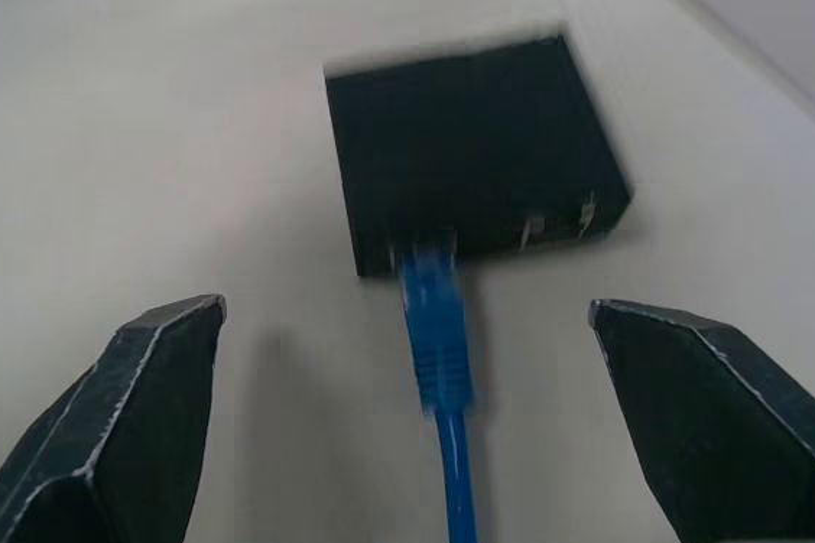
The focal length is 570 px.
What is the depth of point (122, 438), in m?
0.060
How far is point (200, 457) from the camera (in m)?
0.082
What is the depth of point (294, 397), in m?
0.110
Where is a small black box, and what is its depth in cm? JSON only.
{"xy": [480, 148], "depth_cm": 11.5}
